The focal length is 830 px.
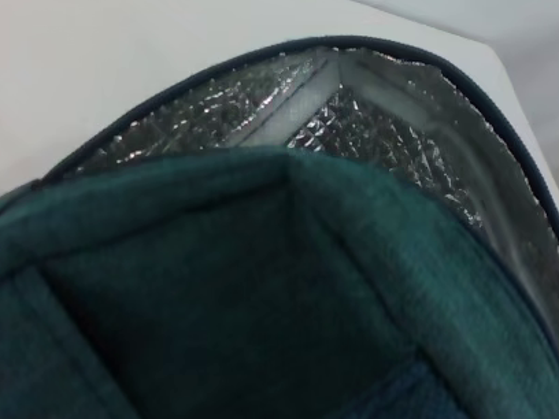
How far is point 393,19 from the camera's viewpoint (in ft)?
2.31

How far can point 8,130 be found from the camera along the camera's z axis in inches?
13.78

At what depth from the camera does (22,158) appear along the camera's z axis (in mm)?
349

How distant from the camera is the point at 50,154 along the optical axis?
36.2 cm

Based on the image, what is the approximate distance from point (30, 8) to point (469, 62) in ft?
1.66

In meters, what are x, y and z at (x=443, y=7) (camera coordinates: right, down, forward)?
(0.145, -0.179, 0.743)

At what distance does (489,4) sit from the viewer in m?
0.77

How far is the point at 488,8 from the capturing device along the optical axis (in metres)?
0.78

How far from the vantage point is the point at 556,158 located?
1.60 m

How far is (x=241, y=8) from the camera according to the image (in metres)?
0.53

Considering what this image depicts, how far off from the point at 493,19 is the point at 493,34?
3.8 cm

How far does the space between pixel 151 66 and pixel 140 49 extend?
10 mm

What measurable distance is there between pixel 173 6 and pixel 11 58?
13.1 centimetres

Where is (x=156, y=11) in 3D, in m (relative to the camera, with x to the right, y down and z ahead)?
(-0.067, -0.109, 0.462)

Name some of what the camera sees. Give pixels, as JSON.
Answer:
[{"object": "bag", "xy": [269, 347]}]
